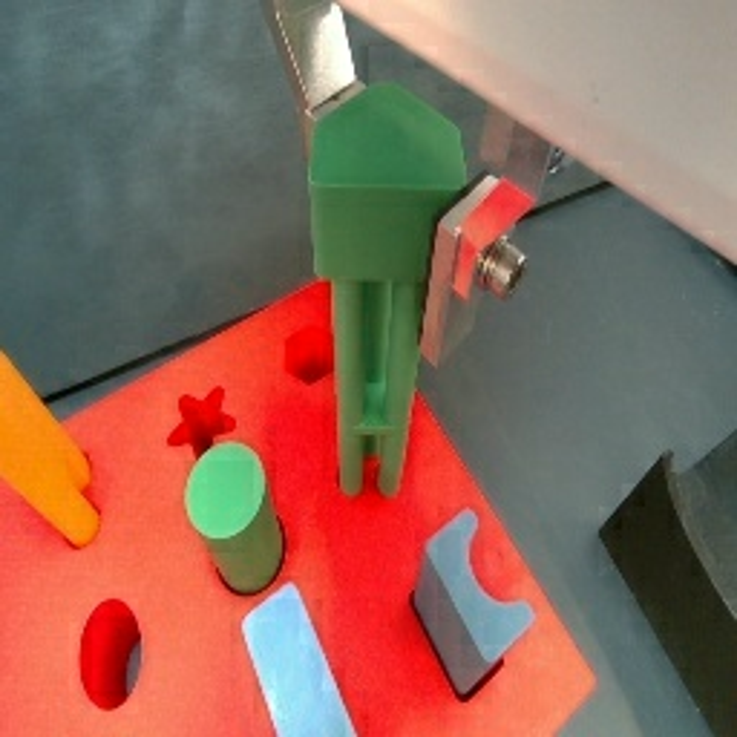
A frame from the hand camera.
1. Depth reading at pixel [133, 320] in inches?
12.9 in.
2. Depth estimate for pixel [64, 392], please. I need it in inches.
Maybe 12.9 in.
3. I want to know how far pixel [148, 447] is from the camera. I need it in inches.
Approximately 9.8 in.
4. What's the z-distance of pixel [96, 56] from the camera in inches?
Its depth is about 11.8 in.
